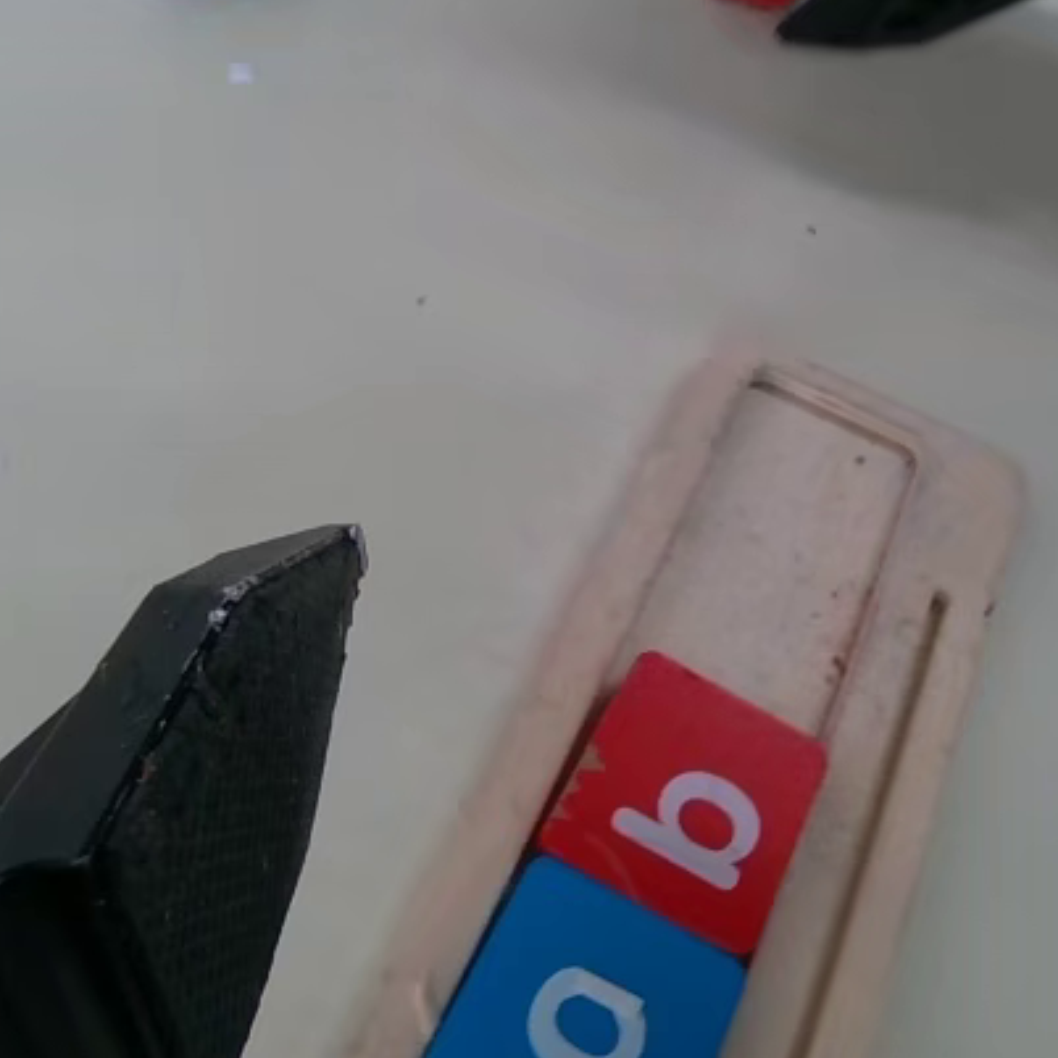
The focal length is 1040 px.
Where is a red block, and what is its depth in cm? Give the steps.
Location: (682, 811)
Edge pixels: (587, 745), (791, 855)
Size in pixels = √((791 − 587)² + (855 − 745)²) = 232 px
Real size ≈ 3.1 cm
Depth = focal length × real size / size in pixels = 1040 × 3.1 / 232 = 13.9 cm
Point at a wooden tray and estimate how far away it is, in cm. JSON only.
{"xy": [811, 538], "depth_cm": 16.7}
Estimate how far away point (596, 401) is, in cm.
17.3
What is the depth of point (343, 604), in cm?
9.8
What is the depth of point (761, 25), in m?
0.22
